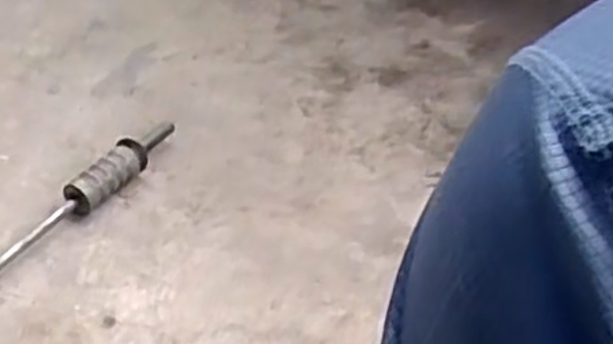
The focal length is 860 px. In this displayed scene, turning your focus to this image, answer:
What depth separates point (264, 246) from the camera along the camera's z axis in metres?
1.088

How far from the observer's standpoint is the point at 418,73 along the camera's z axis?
145.7cm

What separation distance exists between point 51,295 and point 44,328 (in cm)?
5.4

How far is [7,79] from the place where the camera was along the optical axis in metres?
1.341

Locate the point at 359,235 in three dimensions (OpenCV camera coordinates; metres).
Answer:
(0.067, 0.082, 1.111)

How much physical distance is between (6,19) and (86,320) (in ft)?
2.309

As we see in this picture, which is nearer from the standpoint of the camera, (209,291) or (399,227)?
(209,291)

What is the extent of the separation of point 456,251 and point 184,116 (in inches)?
43.97

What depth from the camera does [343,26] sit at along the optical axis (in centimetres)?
156.9

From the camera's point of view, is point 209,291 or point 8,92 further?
point 8,92

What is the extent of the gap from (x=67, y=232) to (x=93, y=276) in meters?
0.083

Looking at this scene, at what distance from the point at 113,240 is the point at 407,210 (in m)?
0.393

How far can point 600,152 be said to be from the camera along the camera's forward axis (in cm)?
16.8

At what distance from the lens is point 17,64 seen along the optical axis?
4.483 ft

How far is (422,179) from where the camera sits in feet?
4.026

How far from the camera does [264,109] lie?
1.334 metres

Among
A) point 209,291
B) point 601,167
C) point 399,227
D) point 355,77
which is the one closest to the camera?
point 601,167

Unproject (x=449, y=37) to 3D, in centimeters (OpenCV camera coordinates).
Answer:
(25.7, -24.3, 157.7)

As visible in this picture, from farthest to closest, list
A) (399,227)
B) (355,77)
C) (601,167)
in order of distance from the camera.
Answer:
(355,77) > (399,227) > (601,167)

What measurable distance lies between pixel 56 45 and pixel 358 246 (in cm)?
65.4

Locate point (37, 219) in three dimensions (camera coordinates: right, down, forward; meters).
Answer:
(-0.353, 0.062, 1.111)

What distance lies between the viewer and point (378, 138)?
1.300 metres

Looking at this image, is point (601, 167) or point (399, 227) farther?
point (399, 227)
